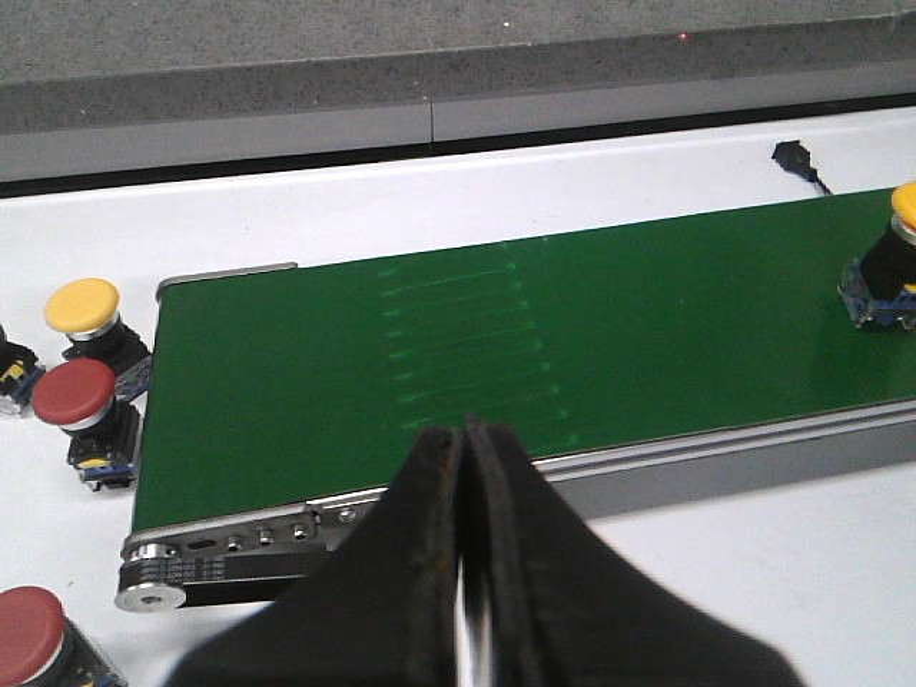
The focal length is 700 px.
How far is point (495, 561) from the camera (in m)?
0.079
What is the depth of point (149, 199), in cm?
55.7
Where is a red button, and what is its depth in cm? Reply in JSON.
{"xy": [78, 387], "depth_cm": 34.7}
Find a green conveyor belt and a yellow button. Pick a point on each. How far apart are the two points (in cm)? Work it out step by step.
Green conveyor belt: pixel (650, 329), depth ≈ 37.7 cm
Yellow button: pixel (80, 307), depth ≈ 38.2 cm
Gap in the image plane ≈ 30.7 cm
Depth gap = 38.2 − 37.7 = 0.5 cm
Distance = √(gap in the image plane² + depth gap²) = √(30.7² + 0.5²) = 30.7 cm
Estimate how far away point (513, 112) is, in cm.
57.7
